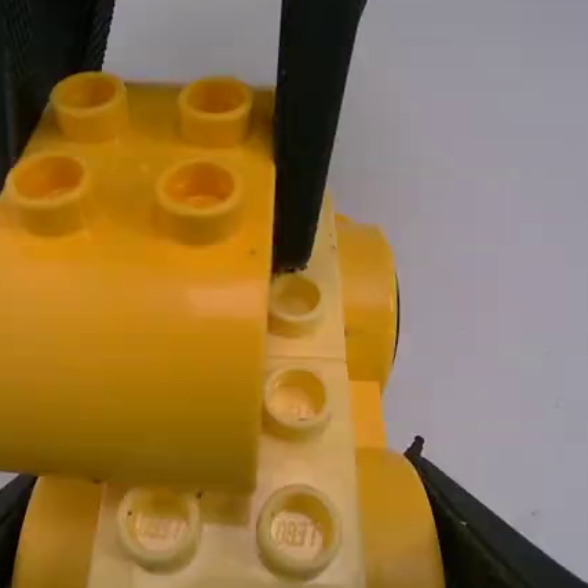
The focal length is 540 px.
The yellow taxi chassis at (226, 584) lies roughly 3.7 cm from the fingertips.
